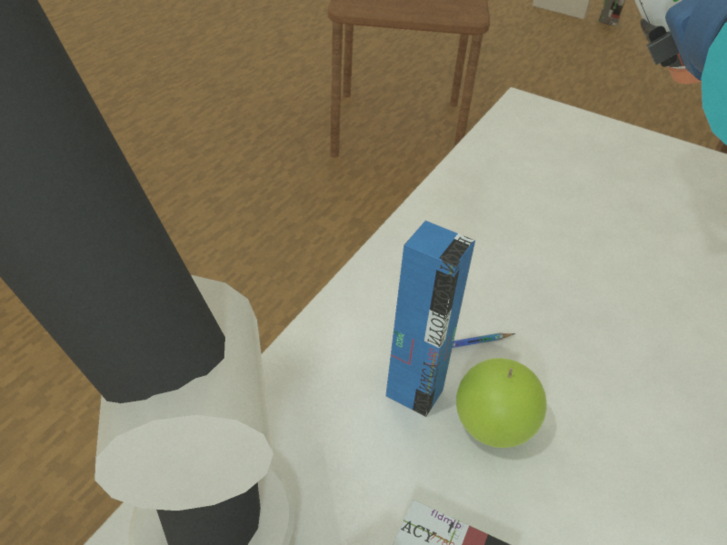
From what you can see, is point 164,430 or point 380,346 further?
point 380,346

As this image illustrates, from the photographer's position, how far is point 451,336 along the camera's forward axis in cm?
57.0

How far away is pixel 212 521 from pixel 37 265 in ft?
0.776

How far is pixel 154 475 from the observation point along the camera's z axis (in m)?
0.359

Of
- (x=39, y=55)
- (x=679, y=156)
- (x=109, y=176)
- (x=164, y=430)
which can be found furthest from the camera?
(x=679, y=156)

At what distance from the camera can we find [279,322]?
160.9cm

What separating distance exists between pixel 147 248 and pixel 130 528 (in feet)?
0.949

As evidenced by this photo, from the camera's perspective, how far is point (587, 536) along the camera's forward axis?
0.541 meters

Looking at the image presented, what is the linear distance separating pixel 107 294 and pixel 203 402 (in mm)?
80

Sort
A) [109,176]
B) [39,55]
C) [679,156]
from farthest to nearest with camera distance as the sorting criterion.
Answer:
[679,156] → [109,176] → [39,55]

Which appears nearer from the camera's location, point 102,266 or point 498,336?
point 102,266

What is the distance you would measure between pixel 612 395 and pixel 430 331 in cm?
22.1

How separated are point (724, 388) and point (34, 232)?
2.082 feet

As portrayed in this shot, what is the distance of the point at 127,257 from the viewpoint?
0.287 metres

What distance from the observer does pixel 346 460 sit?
580mm

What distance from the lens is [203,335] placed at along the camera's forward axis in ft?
1.130

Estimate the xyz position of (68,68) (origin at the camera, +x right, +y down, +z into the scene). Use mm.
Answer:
(-109, -76, 251)

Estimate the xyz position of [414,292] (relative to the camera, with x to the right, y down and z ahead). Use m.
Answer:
(0.040, 0.015, 0.524)

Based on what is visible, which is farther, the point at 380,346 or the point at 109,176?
the point at 380,346

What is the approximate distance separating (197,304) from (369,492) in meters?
0.288

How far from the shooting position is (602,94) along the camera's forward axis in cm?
250.7

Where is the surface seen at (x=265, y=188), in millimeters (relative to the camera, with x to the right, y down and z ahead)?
(-287, -247, 1986)

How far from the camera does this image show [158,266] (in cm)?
30.5
